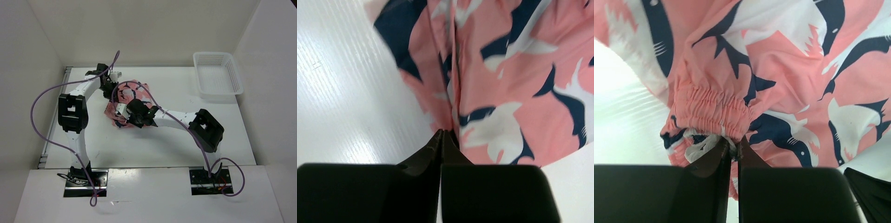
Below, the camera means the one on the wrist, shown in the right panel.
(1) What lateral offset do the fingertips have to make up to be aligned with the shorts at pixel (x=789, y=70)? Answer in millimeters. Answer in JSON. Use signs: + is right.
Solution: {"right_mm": 51}
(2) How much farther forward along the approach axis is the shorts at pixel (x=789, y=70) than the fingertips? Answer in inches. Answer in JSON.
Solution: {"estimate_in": 2.4}
